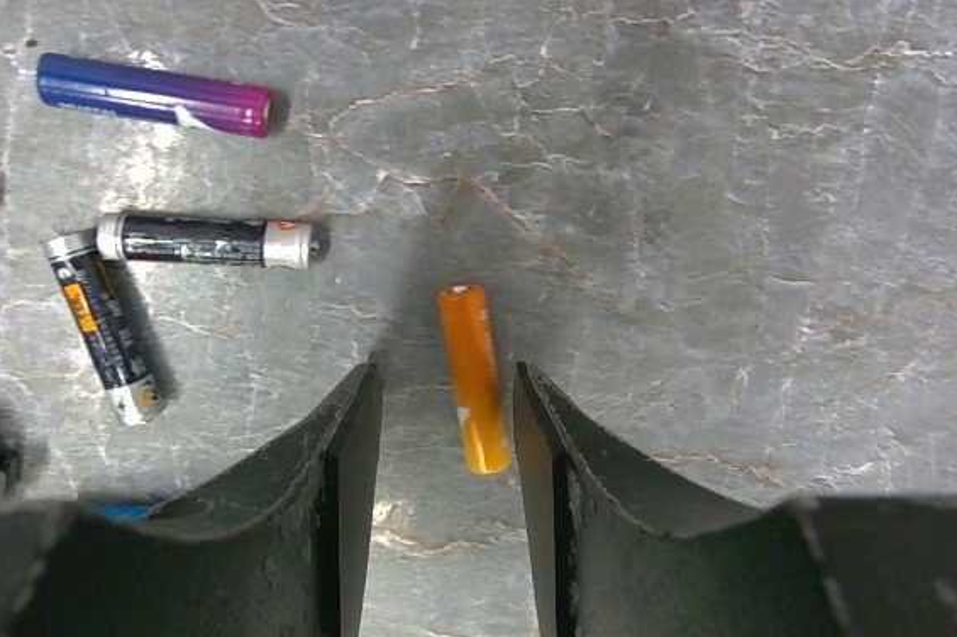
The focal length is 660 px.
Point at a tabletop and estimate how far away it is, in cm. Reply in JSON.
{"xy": [729, 146], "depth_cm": 15.0}
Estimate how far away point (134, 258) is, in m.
0.135
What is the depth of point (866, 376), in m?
0.167
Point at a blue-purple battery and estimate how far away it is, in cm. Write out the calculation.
Location: (153, 94)
Opposite edges: (153, 123), (161, 69)
Apparent size = √((161 − 153)² + (123 − 69)²) = 55 px
True size ≈ 1.0 cm
Depth = focal length × true size / apparent size = 660 × 1.0 / 55 = 12.0 cm
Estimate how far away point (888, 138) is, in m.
0.153
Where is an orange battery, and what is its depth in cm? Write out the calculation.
Location: (473, 375)
Opposite edges: (459, 285), (492, 474)
Apparent size = √((492 − 459)² + (474 − 285)²) = 192 px
True size ≈ 4.6 cm
Depth = focal length × true size / apparent size = 660 × 4.6 / 192 = 15.8 cm
